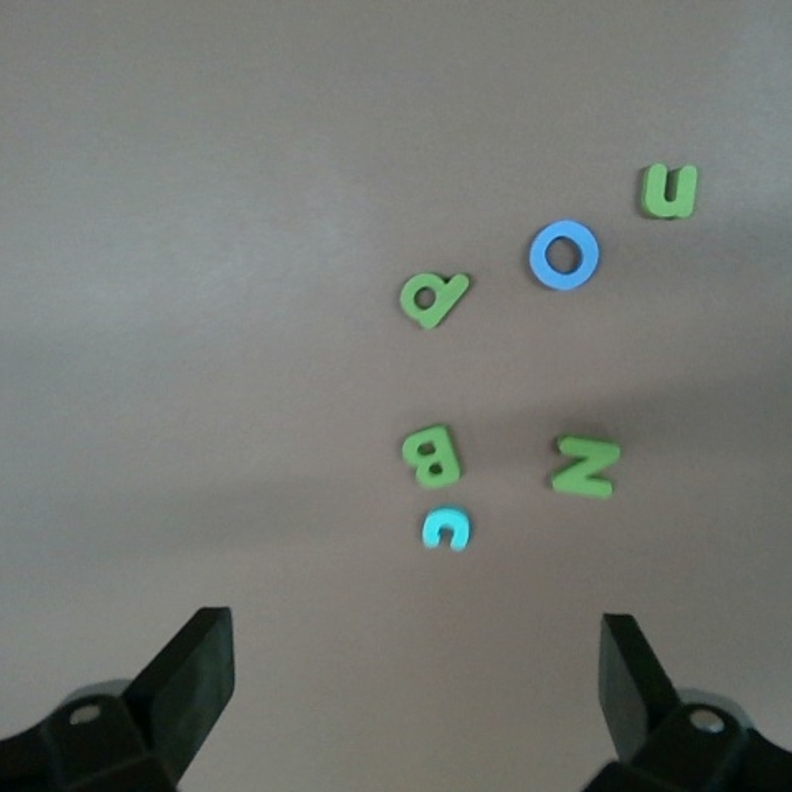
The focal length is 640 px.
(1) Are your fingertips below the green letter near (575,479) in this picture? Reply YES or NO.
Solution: YES
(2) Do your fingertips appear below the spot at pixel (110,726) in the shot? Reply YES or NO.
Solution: NO
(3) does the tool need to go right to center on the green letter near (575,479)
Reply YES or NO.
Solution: YES
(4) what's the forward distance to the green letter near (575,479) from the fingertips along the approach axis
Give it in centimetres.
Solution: approx. 17.3 cm
